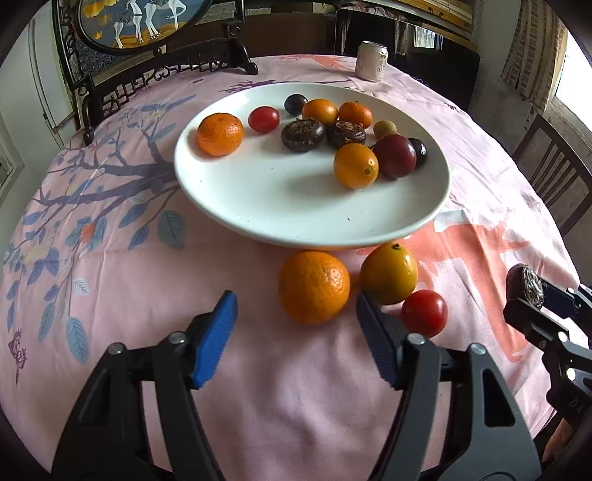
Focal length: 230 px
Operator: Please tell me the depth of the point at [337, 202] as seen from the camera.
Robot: Its depth is about 17.5cm.
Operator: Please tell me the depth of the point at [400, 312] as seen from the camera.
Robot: Its depth is about 12.2cm.
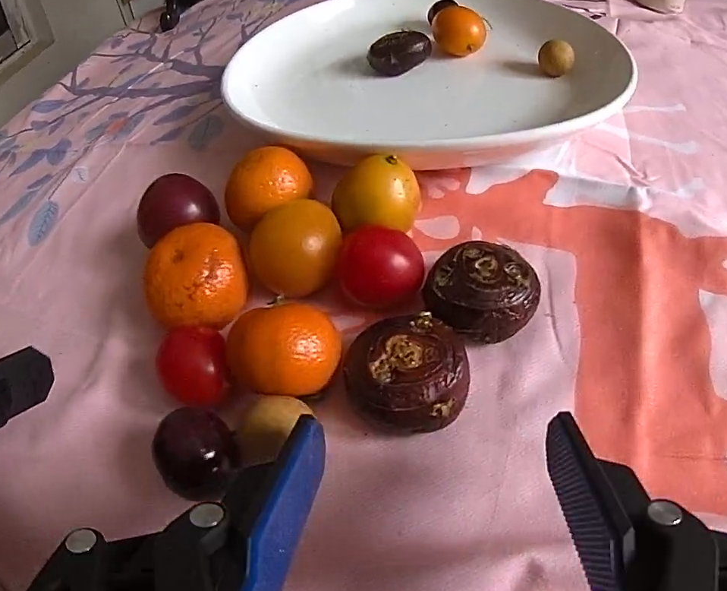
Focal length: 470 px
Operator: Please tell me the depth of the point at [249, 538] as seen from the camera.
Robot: Its depth is about 7.2cm.
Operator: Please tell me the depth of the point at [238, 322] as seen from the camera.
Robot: Its depth is about 14.9cm.
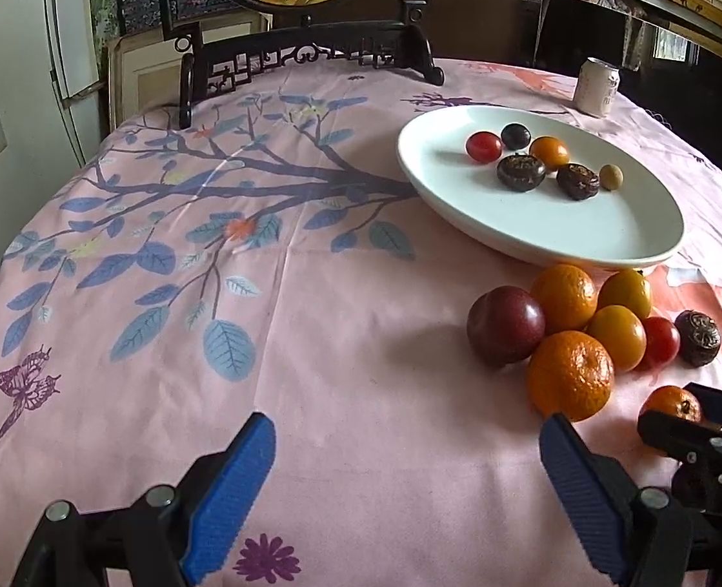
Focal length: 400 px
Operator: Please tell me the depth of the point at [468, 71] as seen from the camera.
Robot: Its depth is about 61.4cm.
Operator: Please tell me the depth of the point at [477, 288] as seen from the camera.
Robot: Its depth is about 23.7cm.
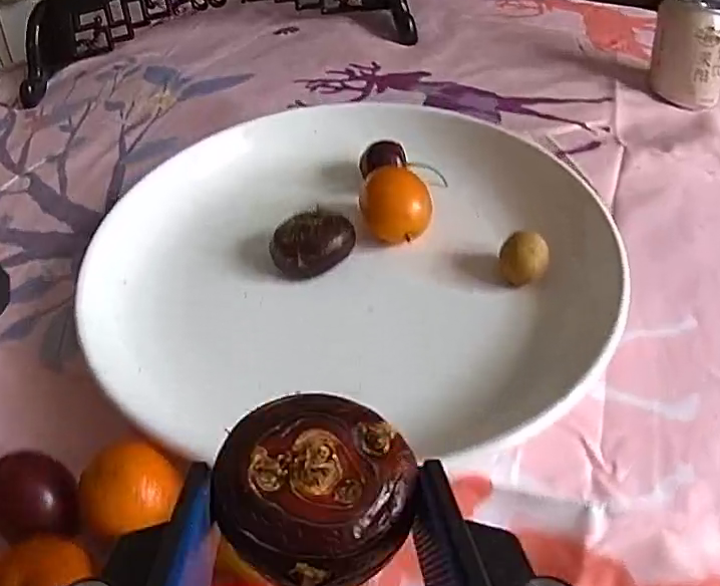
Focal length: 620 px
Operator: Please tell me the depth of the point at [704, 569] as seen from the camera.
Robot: Its depth is about 18.3cm.
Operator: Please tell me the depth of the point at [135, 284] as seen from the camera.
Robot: Its depth is about 29.7cm.
